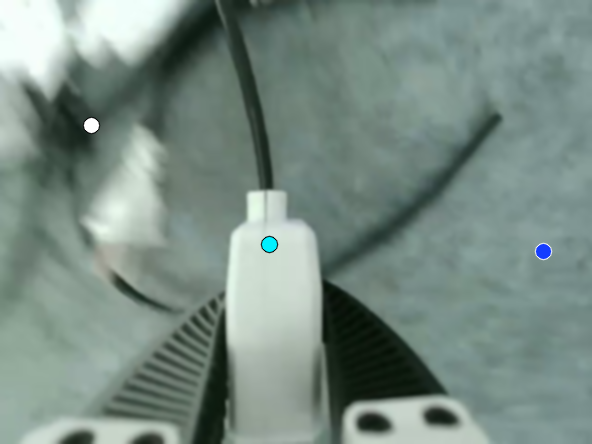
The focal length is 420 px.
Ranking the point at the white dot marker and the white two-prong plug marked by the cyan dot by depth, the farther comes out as the point at the white dot marker.
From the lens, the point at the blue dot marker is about 16 centimeters away.
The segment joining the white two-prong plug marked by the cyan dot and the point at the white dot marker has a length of 10 centimeters.
